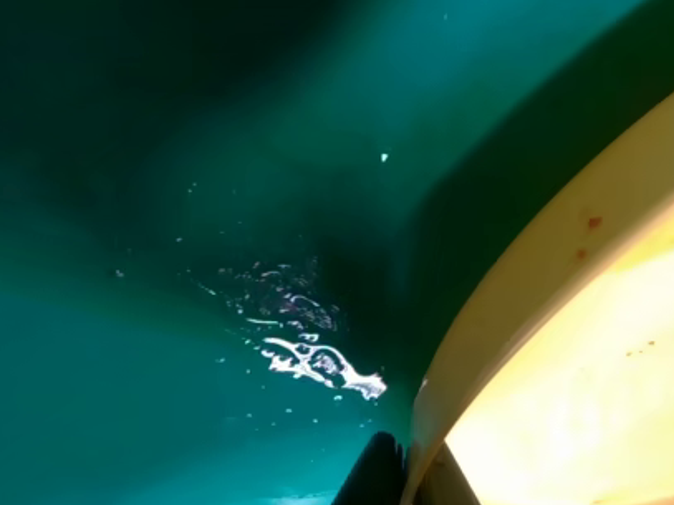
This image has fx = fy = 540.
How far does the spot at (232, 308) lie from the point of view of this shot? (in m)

Roughly 0.09 m

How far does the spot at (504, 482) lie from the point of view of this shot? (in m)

Roughly 0.13 m

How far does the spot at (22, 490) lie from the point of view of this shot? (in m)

Roughly 0.11 m

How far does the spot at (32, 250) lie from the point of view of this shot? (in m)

Roughly 0.07 m

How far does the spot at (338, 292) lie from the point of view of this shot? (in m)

Roughly 0.09 m

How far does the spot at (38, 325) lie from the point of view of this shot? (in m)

Roughly 0.08 m

